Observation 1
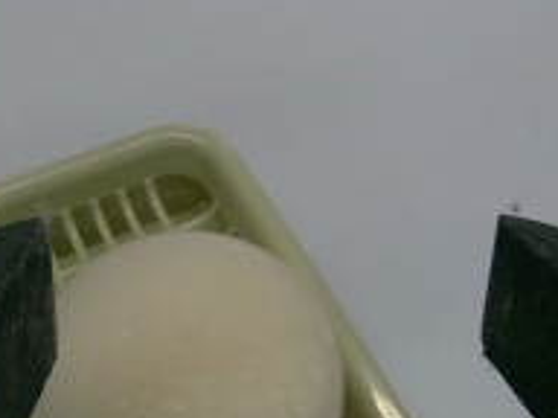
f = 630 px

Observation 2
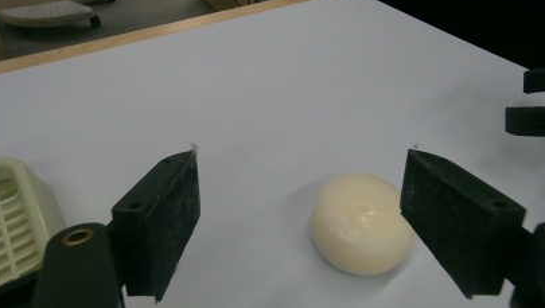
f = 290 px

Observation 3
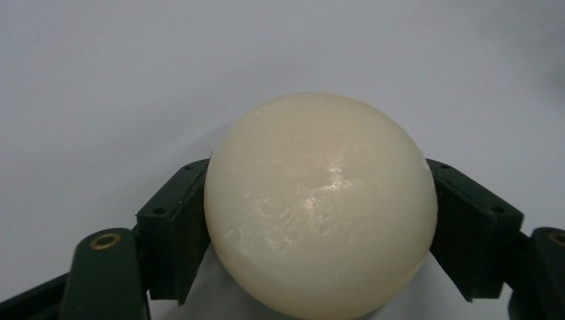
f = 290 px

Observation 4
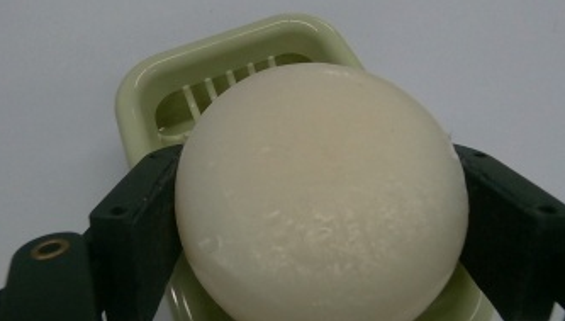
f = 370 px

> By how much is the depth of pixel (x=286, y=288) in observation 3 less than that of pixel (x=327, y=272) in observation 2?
13.3 cm.
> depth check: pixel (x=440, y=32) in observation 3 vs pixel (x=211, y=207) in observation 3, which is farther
Pixel (x=440, y=32) in observation 3.
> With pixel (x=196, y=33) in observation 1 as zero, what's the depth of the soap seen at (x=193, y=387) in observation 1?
-13.6 cm.
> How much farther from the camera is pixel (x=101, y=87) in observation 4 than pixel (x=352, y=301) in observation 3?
10.0 cm.
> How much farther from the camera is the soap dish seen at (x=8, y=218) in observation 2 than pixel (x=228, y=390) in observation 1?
6.9 cm.
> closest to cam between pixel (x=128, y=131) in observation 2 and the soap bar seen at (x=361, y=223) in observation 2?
The soap bar seen at (x=361, y=223) in observation 2.
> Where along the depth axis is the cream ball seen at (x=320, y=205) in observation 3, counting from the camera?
6.6 cm.
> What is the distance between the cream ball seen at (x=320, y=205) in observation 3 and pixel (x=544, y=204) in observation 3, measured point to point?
11.0 cm.
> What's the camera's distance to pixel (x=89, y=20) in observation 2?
163.4 cm.
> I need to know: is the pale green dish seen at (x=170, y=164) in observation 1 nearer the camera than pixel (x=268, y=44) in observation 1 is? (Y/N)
Y.
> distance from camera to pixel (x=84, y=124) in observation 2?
27.1 cm.
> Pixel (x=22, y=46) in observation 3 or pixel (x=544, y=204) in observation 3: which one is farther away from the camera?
Pixel (x=22, y=46) in observation 3.
